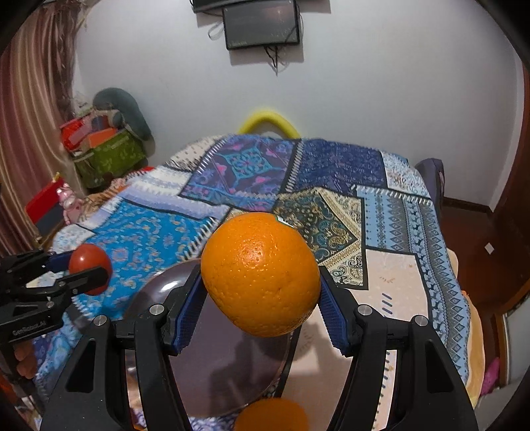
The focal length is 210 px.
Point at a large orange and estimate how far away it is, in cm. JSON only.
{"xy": [258, 267], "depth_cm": 8.0}
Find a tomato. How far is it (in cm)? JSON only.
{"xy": [87, 256], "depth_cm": 13.2}
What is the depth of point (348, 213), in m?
0.32
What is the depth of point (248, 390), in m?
0.14
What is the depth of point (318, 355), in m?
0.17
